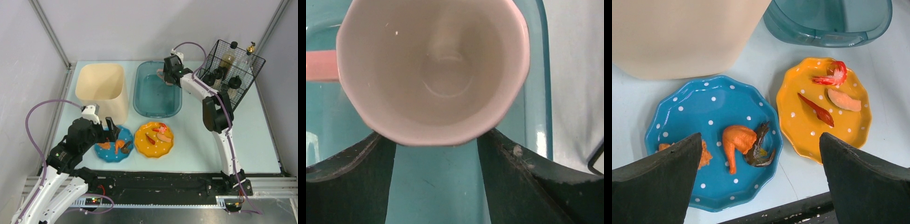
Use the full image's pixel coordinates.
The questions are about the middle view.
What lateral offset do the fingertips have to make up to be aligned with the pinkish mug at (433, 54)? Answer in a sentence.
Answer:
I need to move sideways to line up with the pinkish mug at (433, 54), and the move is 0.2 cm to the left.
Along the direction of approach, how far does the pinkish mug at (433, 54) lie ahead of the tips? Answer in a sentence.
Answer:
Measured along the approach axis, the fingertips are short of the pinkish mug at (433, 54) by 3.7 cm.
